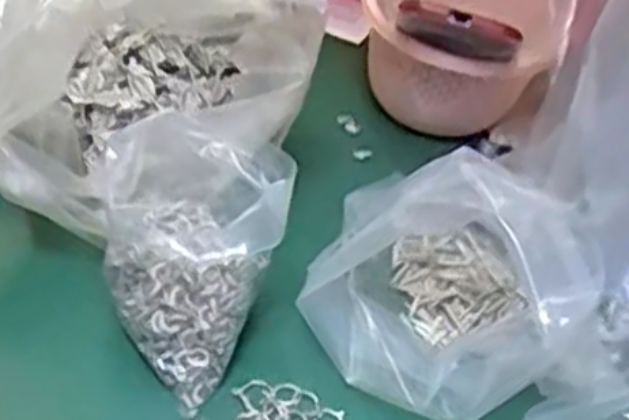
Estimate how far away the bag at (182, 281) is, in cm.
51.3
